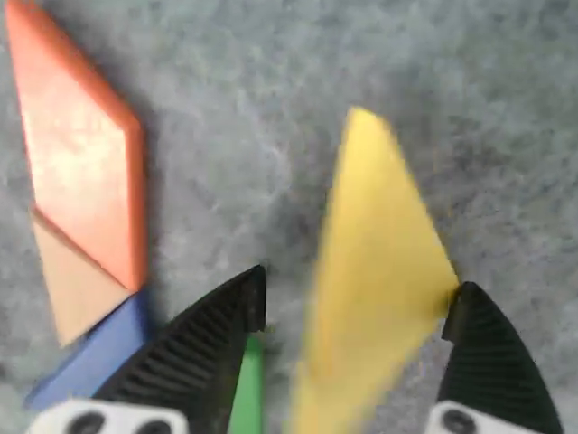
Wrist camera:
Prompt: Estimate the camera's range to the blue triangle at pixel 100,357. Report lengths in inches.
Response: 4.9 inches.

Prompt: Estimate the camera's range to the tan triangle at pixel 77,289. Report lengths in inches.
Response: 4.6 inches.

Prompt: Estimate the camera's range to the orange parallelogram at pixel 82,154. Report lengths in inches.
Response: 3.9 inches.

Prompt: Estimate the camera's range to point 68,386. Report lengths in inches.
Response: 5.1 inches.

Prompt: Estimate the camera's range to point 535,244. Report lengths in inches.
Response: 4.3 inches.

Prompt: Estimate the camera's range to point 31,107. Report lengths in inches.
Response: 3.8 inches.

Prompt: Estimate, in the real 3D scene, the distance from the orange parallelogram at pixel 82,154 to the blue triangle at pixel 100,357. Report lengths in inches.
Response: 2.5 inches.

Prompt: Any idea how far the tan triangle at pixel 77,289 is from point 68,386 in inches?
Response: 1.4 inches.

